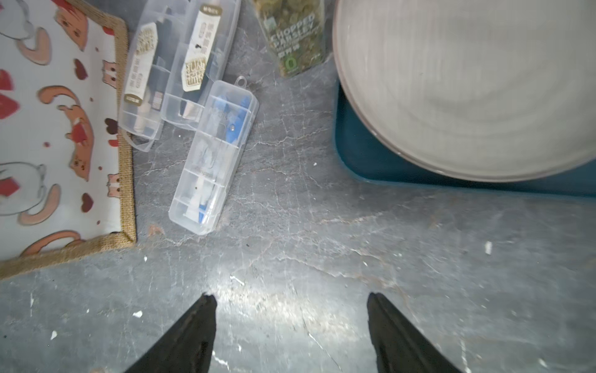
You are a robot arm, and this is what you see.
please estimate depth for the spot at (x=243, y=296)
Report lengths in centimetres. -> 19.3 centimetres
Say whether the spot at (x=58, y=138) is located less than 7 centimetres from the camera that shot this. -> nope
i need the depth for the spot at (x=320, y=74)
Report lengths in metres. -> 0.182 metres
